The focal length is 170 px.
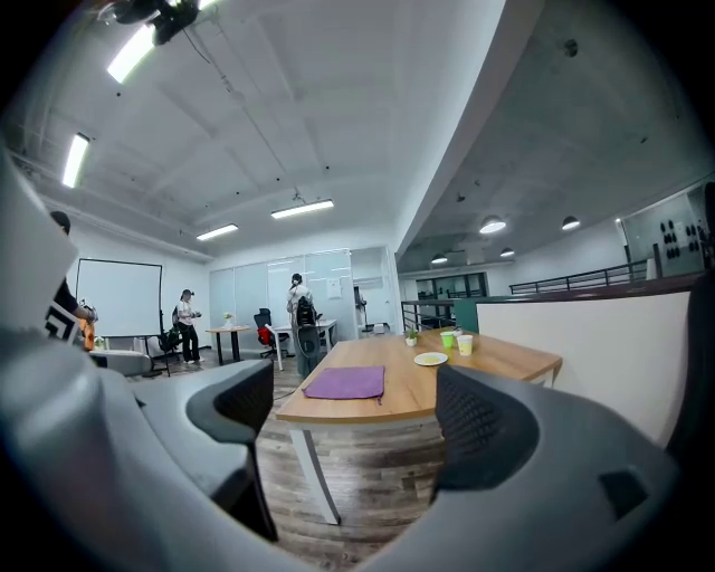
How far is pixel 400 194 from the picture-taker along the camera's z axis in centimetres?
281.0

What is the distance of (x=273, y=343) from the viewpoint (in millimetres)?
3475

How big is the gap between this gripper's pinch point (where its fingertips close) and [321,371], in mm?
771

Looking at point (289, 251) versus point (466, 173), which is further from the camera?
point (289, 251)

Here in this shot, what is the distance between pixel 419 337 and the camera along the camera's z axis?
1.15m

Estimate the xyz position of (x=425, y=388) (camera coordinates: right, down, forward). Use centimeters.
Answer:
(23.2, 35.6, 48.3)

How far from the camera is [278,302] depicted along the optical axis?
404.4cm

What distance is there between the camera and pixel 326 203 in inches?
113.56

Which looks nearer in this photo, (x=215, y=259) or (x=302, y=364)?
(x=302, y=364)

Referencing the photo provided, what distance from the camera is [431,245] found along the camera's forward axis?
190.85 inches

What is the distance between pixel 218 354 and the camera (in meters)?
2.85

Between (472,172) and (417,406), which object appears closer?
(417,406)

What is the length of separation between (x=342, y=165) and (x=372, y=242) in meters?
1.85

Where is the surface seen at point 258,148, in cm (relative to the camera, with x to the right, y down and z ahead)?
(-170.3, -235.2, 223.1)

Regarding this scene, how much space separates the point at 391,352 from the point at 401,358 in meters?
0.12

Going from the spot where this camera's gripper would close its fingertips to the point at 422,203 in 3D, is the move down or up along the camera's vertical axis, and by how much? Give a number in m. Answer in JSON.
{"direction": "up", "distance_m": 1.031}

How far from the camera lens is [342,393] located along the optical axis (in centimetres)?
52.3

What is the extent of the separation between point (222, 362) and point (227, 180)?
12.826ft

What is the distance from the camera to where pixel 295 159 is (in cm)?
266.5

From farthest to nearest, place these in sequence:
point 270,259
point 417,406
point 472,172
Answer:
point 270,259, point 472,172, point 417,406

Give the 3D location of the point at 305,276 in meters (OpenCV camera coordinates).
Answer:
(-1.246, -0.135, 4.062)

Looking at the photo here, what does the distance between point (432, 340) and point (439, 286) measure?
4.19 metres

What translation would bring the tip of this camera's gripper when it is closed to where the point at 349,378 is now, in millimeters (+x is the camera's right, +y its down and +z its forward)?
(-21, 355, 547)

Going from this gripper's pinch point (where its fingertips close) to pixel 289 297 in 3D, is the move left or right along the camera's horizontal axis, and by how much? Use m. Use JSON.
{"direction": "left", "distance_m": 0.998}

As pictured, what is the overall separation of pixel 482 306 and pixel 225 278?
5730 millimetres

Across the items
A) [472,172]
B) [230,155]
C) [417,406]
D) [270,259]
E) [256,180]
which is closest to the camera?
[417,406]

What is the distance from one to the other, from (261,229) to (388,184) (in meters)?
3.73
